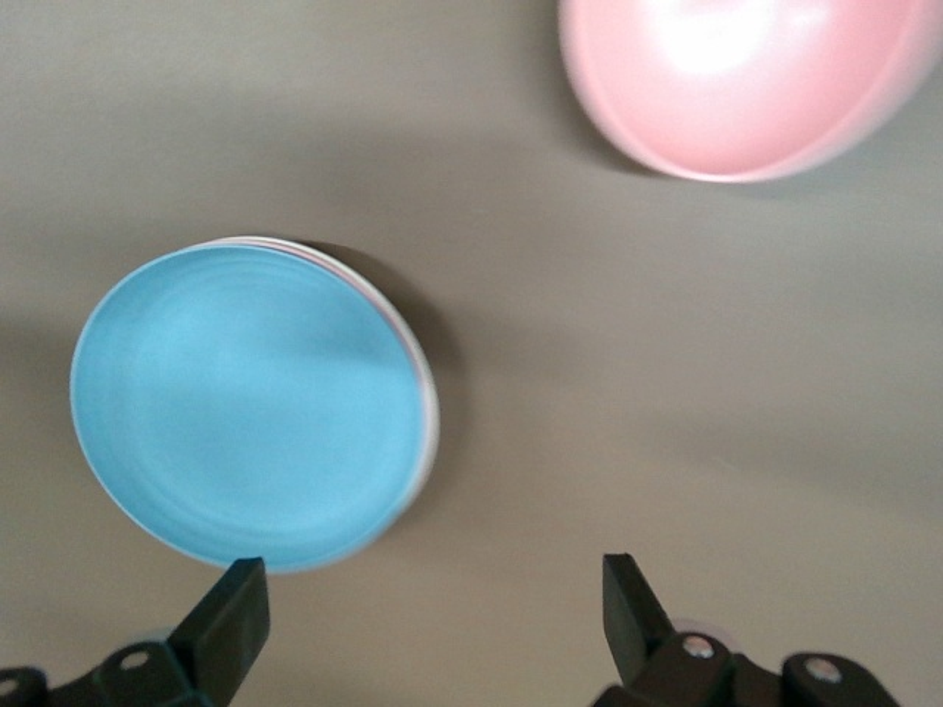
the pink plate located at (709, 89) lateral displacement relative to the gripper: Right 12 cm
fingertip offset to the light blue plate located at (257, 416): Left 12 cm / up 0 cm / forward 19 cm
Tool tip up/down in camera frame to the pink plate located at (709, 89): Up
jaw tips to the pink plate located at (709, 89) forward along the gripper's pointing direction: 12 cm
